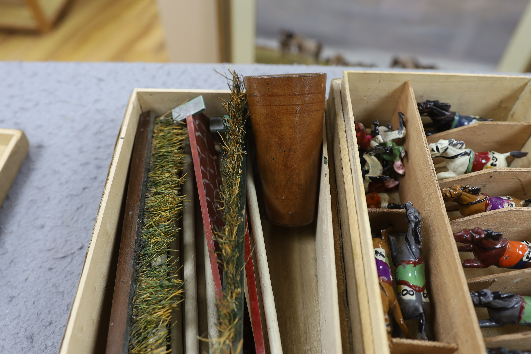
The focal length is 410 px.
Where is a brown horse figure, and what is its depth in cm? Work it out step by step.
Position in the image: (387, 283)
Edges: (380, 231), (391, 346)
Size in pixels = √((391 − 380)² + (346 − 231)²) = 116 px
Actual size ≈ 6.2 cm
Distance from the camera = focal length × actual size / size in pixels = 410 × 6.2 / 116 = 21.9 cm
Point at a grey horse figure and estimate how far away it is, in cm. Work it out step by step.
Position in the image: (412, 273)
Edges: (404, 204), (420, 338)
Size in pixels = √((420 − 404)² + (338 − 204)²) = 135 px
Actual size ≈ 7.4 cm
Distance from the camera = focal length × actual size / size in pixels = 410 × 7.4 / 135 = 22.5 cm
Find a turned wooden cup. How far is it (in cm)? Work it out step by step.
Position in the image: (288, 143)
Edges: (285, 75), (291, 225)
Size in pixels = √((291 − 285)² + (225 − 75)²) = 150 px
Actual size ≈ 8.9 cm
Distance from the camera = focal length × actual size / size in pixels = 410 × 8.9 / 150 = 24.3 cm
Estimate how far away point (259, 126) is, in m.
0.242
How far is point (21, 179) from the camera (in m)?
0.306
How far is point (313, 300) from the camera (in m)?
0.254
